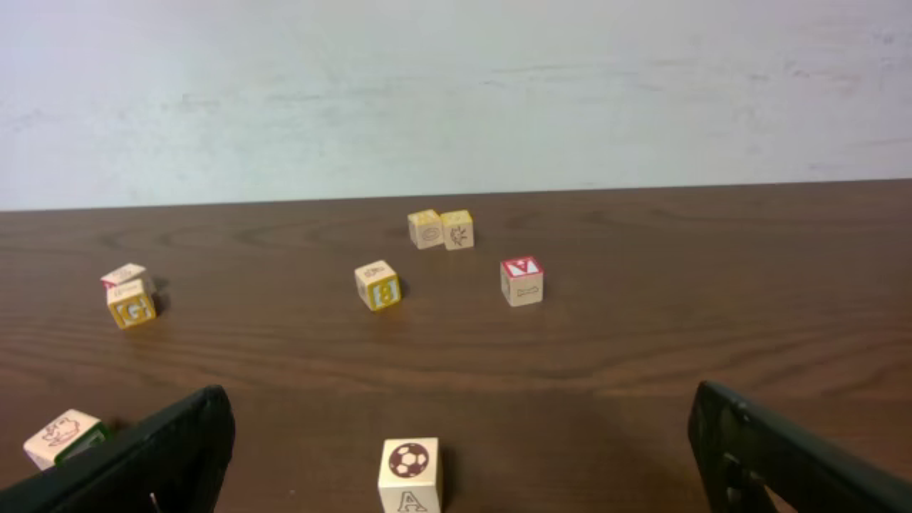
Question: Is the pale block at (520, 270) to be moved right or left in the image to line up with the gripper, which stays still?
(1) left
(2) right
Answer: (1) left

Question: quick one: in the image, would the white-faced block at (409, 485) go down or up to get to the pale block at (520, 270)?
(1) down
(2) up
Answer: (2) up

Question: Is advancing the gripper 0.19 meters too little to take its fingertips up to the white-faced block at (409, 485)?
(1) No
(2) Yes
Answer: (1) No

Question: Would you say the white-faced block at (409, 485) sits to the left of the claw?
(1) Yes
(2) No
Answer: (1) Yes

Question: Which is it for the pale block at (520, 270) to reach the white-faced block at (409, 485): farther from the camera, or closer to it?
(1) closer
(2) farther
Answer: (1) closer

